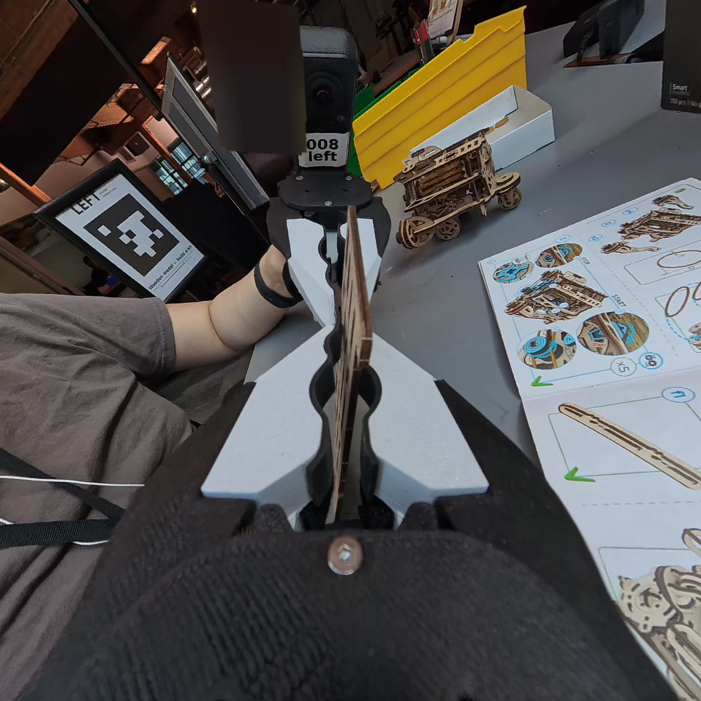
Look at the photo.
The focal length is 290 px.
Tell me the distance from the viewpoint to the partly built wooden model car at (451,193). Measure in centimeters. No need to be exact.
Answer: That's 30 cm.
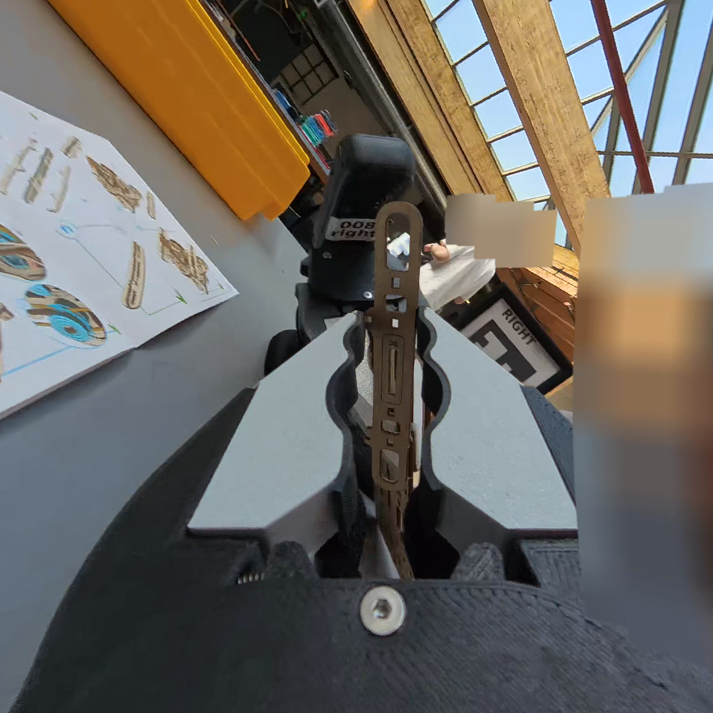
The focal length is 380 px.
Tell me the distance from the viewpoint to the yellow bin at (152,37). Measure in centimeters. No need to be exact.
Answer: That's 37 cm.
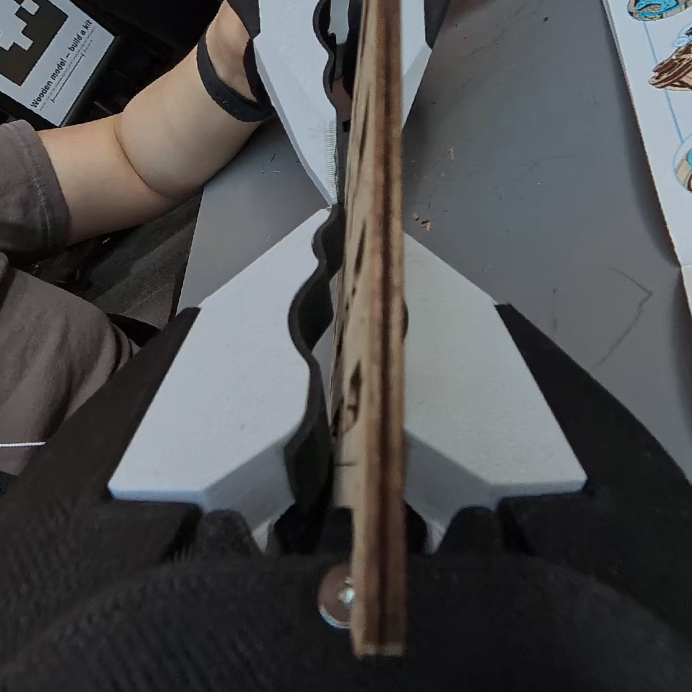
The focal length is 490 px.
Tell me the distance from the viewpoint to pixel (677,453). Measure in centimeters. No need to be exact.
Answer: That's 13 cm.
